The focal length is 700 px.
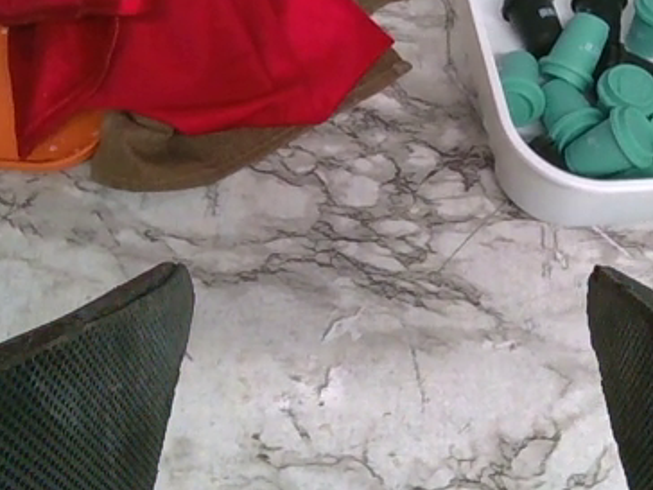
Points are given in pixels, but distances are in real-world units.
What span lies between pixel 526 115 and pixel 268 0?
0.558 ft

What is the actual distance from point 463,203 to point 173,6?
18.8 cm

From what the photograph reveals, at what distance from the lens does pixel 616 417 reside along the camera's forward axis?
129 mm

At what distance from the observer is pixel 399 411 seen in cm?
34.6

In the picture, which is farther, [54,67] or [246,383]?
[54,67]

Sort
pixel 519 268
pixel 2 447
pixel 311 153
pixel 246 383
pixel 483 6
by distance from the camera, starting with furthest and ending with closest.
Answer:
pixel 483 6 → pixel 311 153 → pixel 519 268 → pixel 246 383 → pixel 2 447

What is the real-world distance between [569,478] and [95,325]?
0.929 feet

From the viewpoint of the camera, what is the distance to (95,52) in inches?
14.54

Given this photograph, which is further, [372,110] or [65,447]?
[372,110]

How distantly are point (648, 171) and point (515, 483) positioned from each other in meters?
0.18

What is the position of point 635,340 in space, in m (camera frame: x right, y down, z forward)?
(0.054, 0.017, 0.118)

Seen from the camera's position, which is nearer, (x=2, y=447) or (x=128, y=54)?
(x=2, y=447)

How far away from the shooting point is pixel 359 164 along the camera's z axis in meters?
0.41

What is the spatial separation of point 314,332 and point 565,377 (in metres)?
0.13

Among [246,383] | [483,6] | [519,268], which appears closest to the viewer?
[246,383]

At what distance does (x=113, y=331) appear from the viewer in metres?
0.11

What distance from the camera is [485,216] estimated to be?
0.40 m

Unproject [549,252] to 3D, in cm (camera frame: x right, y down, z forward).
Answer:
(12.5, 0.4, 38.4)

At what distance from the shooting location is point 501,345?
360mm

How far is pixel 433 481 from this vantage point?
0.33 meters

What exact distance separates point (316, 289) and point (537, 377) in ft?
0.40

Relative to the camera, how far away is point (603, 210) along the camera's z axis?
0.36 metres

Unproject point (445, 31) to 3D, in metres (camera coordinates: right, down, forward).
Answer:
(0.080, -0.144, 0.461)
